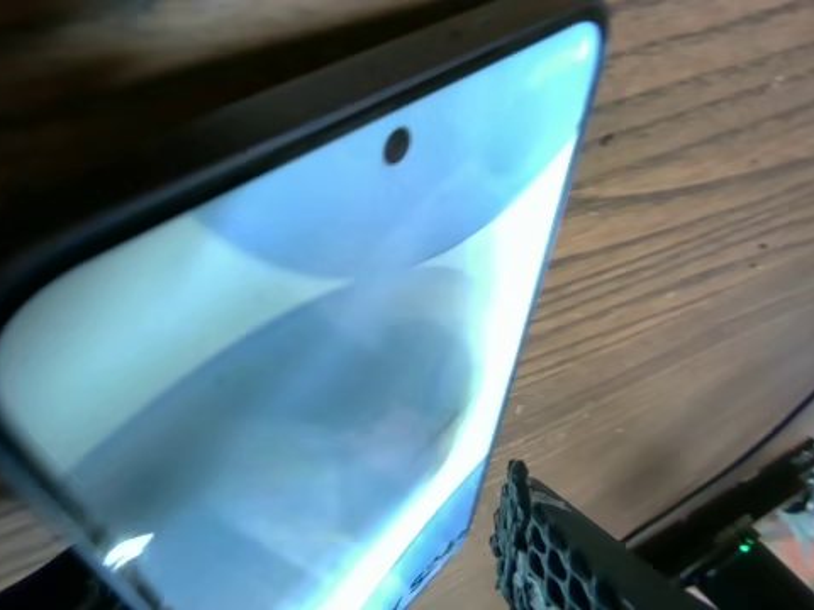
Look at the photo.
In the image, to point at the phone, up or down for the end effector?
Up
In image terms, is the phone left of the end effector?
Yes
